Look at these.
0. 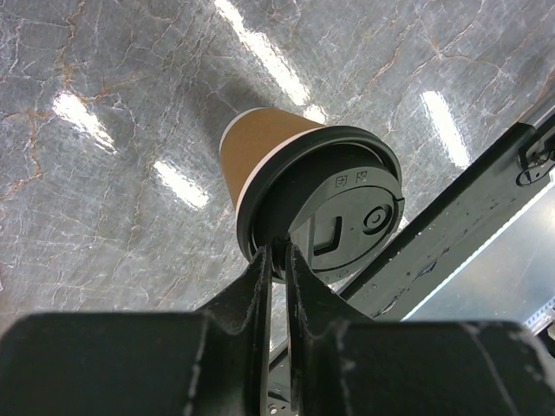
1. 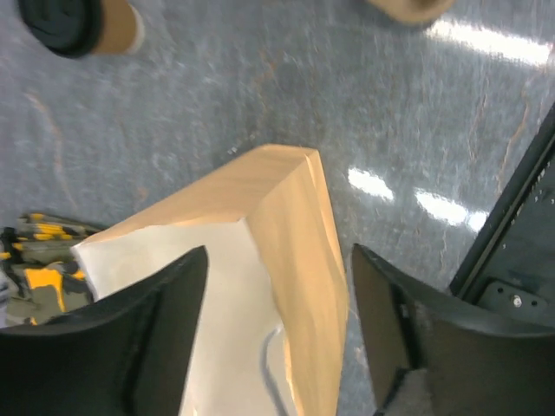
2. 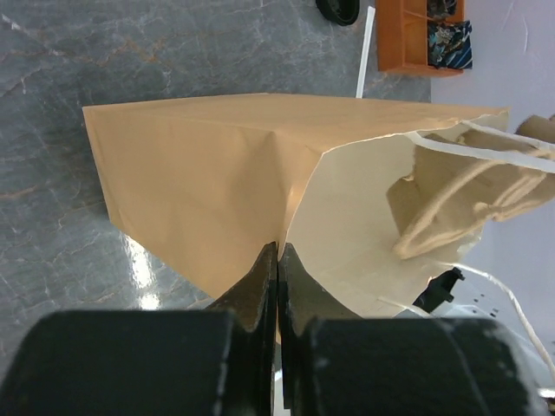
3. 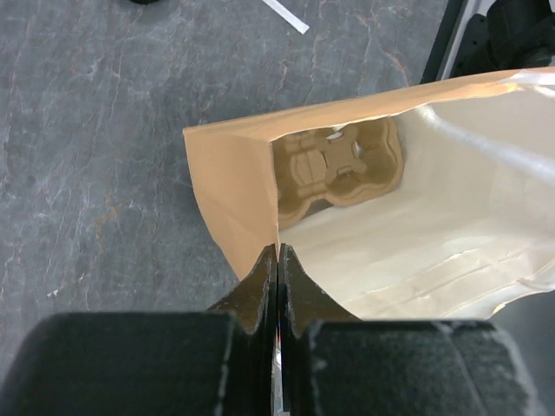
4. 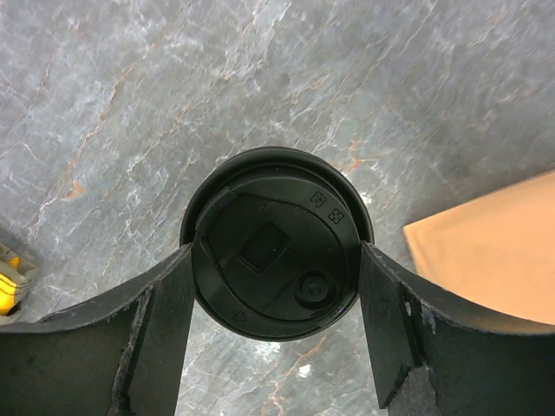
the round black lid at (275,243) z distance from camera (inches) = 6
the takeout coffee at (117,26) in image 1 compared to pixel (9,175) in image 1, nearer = takeout coffee at (117,26) in image 1
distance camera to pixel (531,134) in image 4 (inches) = 14
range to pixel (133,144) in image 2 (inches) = 9
